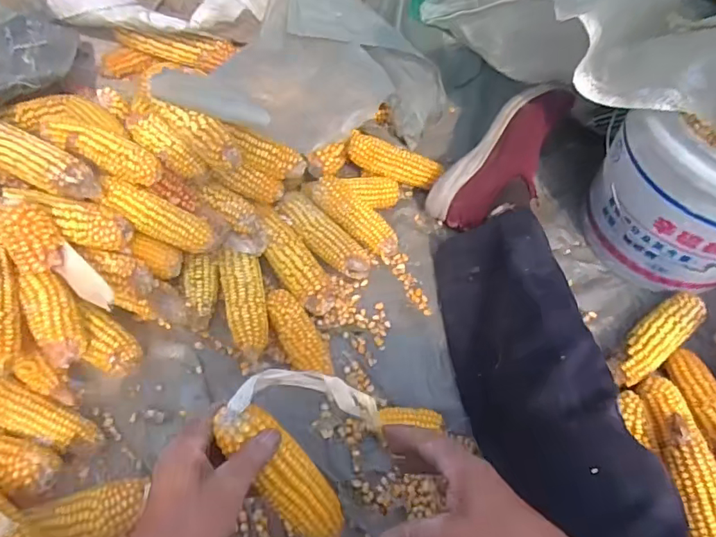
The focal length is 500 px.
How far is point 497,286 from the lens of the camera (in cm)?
59.8

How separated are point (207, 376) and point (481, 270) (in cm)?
35.7

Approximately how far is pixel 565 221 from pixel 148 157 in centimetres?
57.3

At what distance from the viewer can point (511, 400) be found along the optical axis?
20.40 inches

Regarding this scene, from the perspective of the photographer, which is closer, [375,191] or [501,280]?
[501,280]

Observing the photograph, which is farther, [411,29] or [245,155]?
[411,29]

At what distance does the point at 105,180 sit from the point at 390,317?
379 millimetres

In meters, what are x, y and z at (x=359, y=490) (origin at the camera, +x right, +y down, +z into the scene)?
(0.002, 0.241, 0.543)

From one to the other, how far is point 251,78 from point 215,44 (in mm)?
157

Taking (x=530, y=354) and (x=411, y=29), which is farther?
(x=411, y=29)

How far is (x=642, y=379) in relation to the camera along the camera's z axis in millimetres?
601

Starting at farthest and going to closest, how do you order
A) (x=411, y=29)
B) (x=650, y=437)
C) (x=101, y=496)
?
(x=411, y=29) > (x=650, y=437) > (x=101, y=496)

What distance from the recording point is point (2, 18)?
0.695 meters

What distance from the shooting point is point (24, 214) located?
512 millimetres

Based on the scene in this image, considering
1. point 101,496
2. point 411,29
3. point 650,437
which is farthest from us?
point 411,29

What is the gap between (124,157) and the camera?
0.566m

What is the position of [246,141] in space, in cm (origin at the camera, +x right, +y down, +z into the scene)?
(-14.0, -15.9, 62.9)

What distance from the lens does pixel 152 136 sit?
61.3 centimetres

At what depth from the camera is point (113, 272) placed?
551mm

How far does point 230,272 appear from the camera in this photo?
0.612 m

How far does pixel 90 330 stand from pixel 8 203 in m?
0.154

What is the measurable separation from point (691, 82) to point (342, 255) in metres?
0.413

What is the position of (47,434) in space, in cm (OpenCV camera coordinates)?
(-31.9, 17.0, 51.3)
